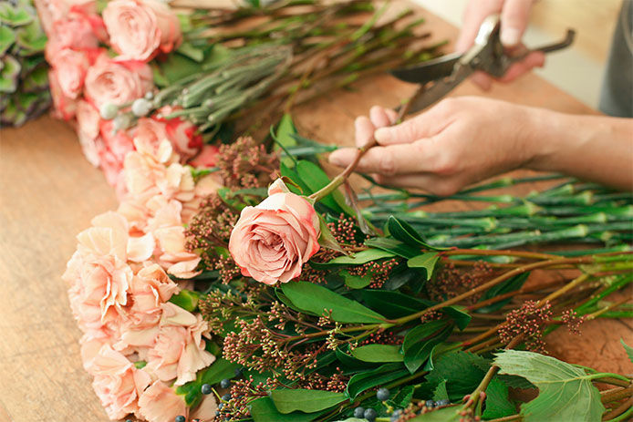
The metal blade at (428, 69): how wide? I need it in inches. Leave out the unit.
0.7
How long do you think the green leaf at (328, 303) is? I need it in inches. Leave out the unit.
2.8
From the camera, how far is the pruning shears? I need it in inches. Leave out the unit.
30.8
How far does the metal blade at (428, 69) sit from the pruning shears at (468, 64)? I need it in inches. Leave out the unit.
1.5
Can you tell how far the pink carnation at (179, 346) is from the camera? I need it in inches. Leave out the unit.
23.2
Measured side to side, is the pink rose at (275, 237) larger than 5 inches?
nope
